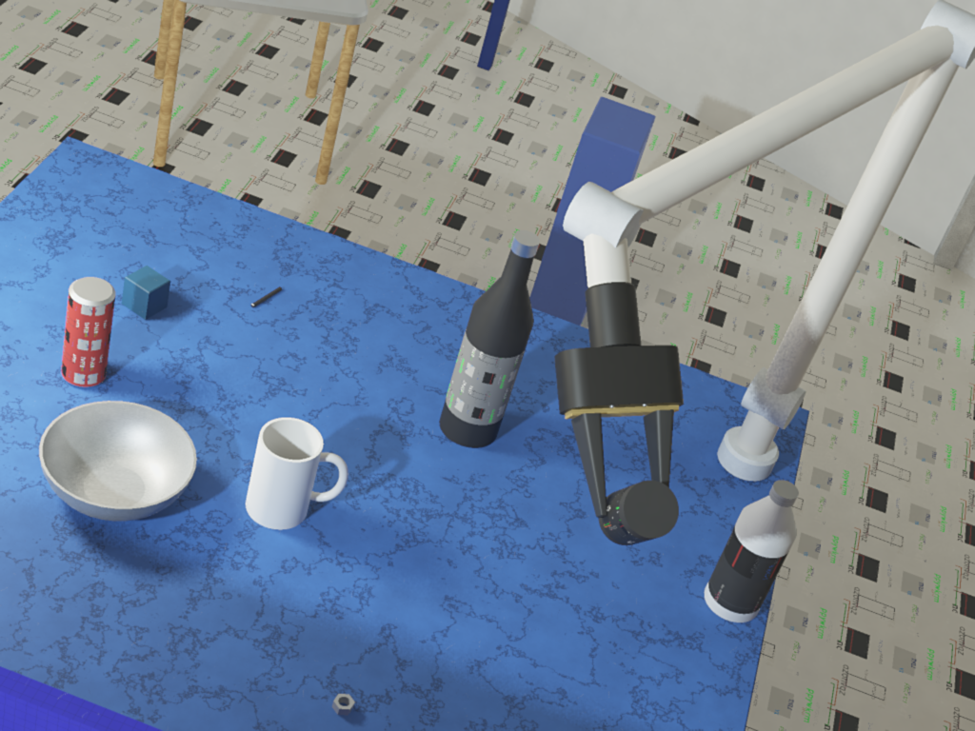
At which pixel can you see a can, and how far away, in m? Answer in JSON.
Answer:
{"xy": [88, 331], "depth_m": 1.929}

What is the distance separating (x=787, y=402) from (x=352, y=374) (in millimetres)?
551

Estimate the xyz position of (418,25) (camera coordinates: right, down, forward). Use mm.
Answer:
(-193, -953, 4642)

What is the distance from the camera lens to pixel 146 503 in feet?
6.114

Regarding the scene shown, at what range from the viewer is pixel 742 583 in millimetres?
1909

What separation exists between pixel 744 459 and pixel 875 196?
1.290 ft

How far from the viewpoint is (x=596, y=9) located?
15.264ft

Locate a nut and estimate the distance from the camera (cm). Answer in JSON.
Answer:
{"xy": [346, 701], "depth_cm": 172.1}

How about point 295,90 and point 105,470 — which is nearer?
point 105,470

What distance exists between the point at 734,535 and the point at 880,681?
1.370 m

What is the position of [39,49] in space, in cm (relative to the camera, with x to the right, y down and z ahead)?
(-110.7, -78.2, 409.4)

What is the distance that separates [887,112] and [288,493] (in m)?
2.829

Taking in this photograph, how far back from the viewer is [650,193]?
168.2 centimetres

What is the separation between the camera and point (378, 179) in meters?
4.010

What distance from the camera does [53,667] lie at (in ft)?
5.484

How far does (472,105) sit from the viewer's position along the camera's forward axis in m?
4.380

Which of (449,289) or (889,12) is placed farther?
(889,12)

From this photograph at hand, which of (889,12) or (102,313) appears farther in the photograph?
(889,12)

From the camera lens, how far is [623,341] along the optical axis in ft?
5.376
